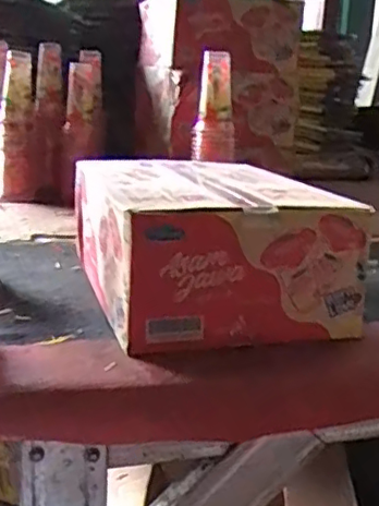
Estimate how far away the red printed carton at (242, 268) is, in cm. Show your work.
Edges: (77, 252), (369, 252)
True size ~ 31.9 cm
Size in pixels = 369 - 77 = 292 px
Focal length ~ 650 px
Depth = focal length * true size / size in pixels = 650 * 31.9 / 292 = 71.0 cm
